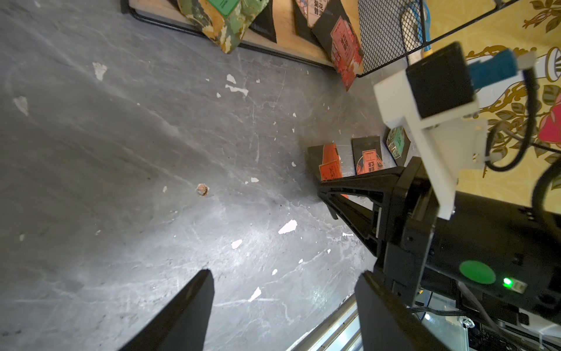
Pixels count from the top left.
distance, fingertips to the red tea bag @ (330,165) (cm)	18
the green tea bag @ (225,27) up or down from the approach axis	up
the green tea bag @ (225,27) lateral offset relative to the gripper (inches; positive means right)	-2
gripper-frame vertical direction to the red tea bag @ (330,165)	down
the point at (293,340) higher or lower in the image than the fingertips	lower
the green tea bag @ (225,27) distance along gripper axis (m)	0.13
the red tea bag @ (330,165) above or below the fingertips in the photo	above
